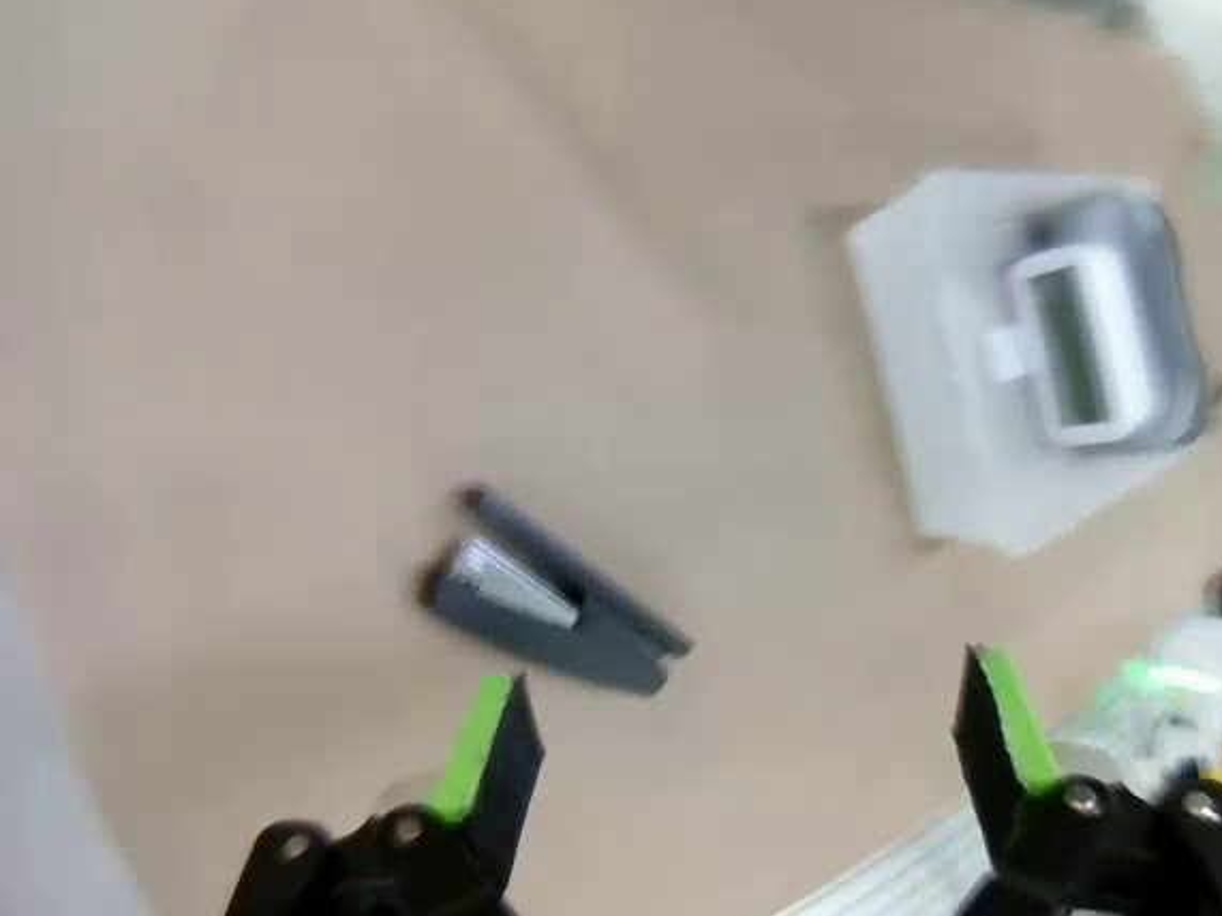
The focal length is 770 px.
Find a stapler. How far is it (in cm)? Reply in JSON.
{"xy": [548, 604], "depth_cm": 31.8}
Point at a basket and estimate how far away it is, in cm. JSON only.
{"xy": [929, 384], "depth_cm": 42.0}
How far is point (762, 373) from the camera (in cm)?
40.9
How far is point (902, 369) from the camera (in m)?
0.44
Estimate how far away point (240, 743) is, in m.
0.27
